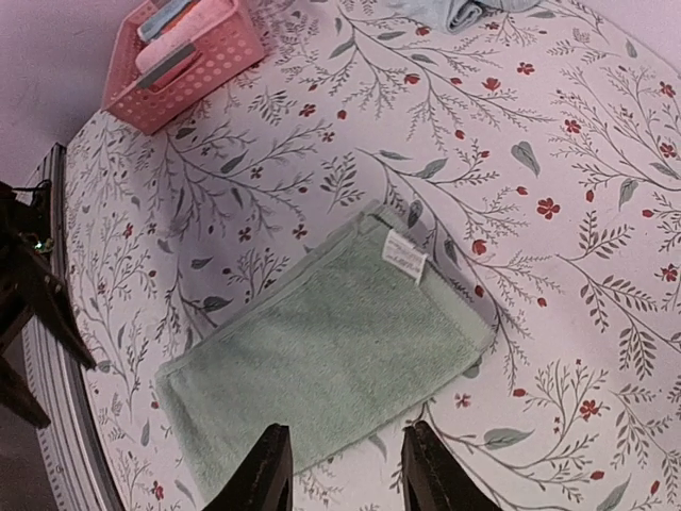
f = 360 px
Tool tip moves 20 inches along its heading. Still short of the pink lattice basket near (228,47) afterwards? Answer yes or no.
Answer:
no
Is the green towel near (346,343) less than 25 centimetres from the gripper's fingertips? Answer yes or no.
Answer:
yes
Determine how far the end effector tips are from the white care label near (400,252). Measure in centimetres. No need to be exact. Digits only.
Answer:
15
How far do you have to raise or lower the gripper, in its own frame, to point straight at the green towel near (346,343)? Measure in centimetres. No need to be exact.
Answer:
down: 7
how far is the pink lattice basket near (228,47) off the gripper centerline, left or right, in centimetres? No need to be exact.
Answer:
left: 13
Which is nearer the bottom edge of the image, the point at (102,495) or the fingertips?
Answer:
the point at (102,495)
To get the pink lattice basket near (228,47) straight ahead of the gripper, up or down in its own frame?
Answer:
up
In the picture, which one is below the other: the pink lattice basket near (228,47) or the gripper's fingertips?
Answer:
the gripper's fingertips
